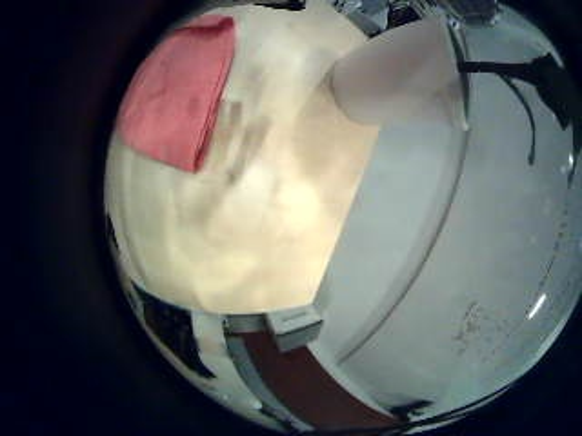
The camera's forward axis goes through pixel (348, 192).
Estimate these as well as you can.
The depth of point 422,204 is 62.0 cm.
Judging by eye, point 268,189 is 20.7 cm from the camera.
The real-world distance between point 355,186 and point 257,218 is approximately 22.6 cm.
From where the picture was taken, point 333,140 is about 26.0 cm away.
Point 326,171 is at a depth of 27.1 cm.
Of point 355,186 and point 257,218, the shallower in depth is point 257,218.
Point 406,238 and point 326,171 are 57.5 cm apart.
